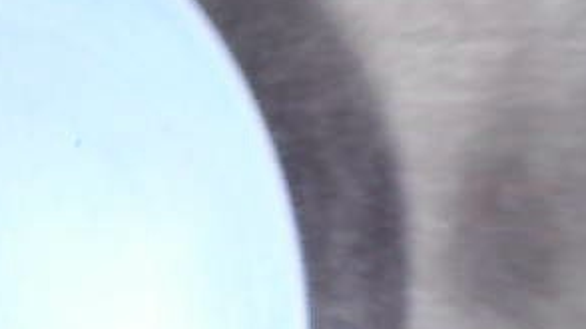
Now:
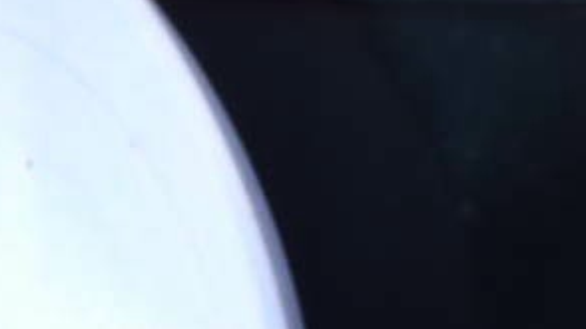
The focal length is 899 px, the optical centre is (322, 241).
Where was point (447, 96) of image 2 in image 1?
out of view
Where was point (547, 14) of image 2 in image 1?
out of view
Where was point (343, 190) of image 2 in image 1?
out of view
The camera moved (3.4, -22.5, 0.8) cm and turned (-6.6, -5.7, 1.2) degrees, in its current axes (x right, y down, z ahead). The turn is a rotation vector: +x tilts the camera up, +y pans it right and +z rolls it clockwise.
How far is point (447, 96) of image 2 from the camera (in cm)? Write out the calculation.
Match in image 1: out of view, so can't triangulate
Depth ~ 11.8 cm
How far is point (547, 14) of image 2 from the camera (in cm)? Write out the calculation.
Match in image 1: out of view, so can't triangulate
Depth ~ 10.8 cm
